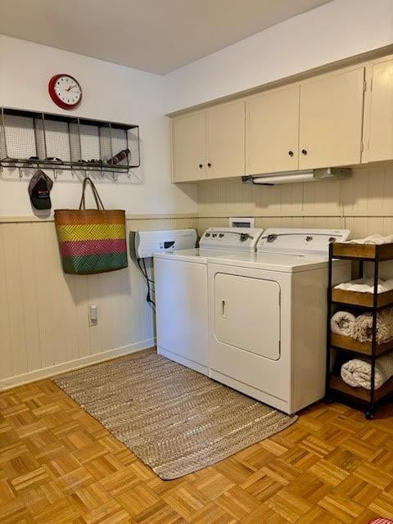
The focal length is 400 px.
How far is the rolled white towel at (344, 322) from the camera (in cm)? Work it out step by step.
Opposite edges: (344, 311), (344, 336)
Actual size ≈ 15.0 cm
Apparent size = 336 - 311 = 25 px
Distance = focal length · actual size / apparent size = 400 · 15.0 / 25 = 240.0 cm
